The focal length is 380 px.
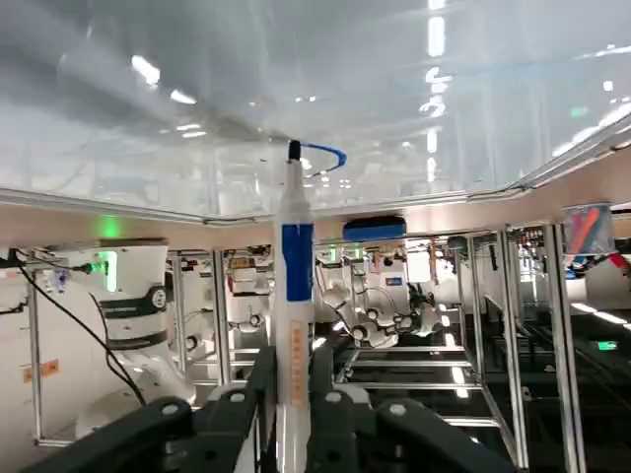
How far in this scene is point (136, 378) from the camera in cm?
75.1

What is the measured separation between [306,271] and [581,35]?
0.098 metres

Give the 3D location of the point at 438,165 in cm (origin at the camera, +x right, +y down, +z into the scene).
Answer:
(6.7, -4.3, 21.1)

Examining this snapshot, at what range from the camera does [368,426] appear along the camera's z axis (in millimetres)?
103

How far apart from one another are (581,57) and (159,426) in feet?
0.465

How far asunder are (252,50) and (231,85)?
0.057 ft

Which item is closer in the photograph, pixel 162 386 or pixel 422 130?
pixel 422 130

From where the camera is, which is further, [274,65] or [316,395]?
[316,395]

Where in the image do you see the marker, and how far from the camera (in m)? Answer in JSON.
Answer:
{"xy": [293, 295], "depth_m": 0.134}

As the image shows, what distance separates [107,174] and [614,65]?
190 millimetres

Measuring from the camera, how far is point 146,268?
0.762 metres

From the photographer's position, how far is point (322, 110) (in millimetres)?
118

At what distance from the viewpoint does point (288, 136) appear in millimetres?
142

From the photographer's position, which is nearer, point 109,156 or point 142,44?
point 142,44

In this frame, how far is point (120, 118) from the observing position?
0.113 meters

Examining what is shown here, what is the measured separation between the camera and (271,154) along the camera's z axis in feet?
0.538

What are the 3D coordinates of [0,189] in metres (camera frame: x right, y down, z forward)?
(-0.149, -0.025, 0.179)

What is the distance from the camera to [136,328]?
741 millimetres
